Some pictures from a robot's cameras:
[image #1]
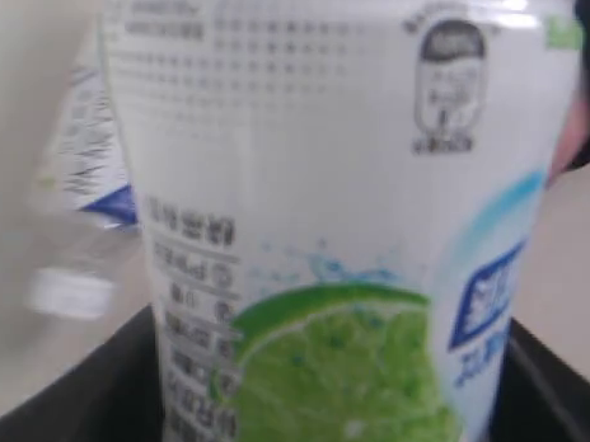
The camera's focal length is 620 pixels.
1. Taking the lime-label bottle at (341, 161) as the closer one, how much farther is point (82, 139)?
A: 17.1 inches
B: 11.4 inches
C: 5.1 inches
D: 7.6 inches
D: 7.6 inches
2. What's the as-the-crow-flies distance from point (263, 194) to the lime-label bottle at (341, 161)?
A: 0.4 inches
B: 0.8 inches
A: 0.4 inches
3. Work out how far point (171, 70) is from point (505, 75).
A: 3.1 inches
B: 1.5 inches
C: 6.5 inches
B: 1.5 inches
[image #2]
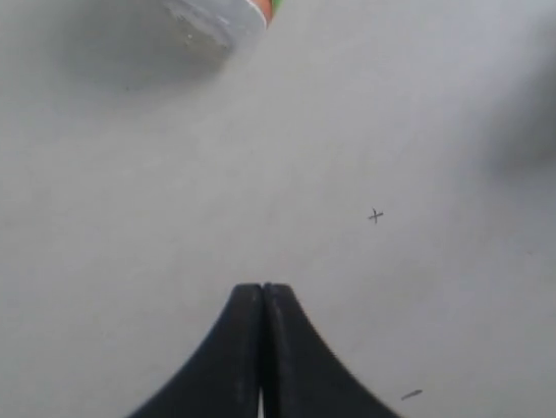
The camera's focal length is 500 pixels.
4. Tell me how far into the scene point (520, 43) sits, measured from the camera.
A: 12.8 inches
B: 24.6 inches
A: 12.8 inches
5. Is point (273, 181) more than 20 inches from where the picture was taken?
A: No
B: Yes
A: No
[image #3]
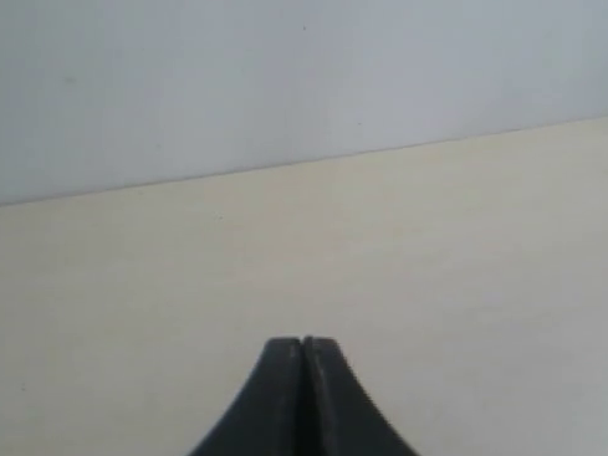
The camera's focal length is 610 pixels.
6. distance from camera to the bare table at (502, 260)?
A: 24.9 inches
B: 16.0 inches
A: 24.9 inches
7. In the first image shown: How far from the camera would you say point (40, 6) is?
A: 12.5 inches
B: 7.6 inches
A: 12.5 inches
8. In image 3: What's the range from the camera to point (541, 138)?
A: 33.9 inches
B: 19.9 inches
A: 33.9 inches
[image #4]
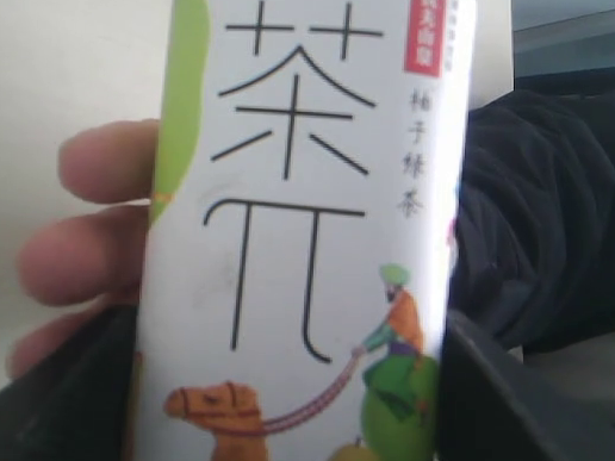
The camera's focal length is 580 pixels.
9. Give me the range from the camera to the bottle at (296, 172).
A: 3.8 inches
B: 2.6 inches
A: 3.8 inches
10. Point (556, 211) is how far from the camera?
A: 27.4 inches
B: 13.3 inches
B: 13.3 inches
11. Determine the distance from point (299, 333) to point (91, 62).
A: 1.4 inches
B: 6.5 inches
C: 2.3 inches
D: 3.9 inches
B: 6.5 inches
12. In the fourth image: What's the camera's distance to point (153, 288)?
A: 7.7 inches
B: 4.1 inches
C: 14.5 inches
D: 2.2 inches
B: 4.1 inches
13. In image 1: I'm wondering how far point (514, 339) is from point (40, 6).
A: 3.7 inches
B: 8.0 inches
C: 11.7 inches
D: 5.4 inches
C: 11.7 inches
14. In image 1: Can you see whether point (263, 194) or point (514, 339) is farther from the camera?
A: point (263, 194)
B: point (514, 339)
B: point (514, 339)
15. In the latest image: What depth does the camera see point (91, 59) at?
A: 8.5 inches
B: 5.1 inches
A: 8.5 inches
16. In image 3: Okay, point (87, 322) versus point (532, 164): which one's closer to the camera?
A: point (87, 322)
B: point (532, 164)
A: point (87, 322)
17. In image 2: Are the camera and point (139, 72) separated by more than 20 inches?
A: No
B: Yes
A: No
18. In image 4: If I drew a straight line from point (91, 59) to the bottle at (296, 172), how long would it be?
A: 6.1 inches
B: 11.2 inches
A: 6.1 inches
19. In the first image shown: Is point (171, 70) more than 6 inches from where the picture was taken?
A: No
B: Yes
A: No
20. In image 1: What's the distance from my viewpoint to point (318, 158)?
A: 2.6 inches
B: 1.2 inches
A: 2.6 inches
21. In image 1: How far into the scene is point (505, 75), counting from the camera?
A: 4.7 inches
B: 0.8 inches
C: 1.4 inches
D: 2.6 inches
D: 2.6 inches
